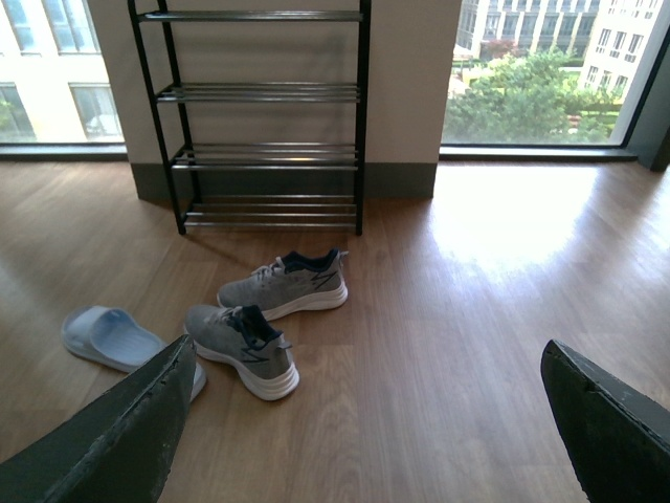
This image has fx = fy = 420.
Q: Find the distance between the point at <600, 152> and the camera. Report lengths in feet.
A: Roughly 5.3 feet.
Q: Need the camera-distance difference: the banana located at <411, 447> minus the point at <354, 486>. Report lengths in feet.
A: No banana visible.
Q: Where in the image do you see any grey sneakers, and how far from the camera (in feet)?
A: <286, 288>, 2.6 feet
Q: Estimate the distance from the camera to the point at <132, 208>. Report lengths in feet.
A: Roughly 4.2 feet.
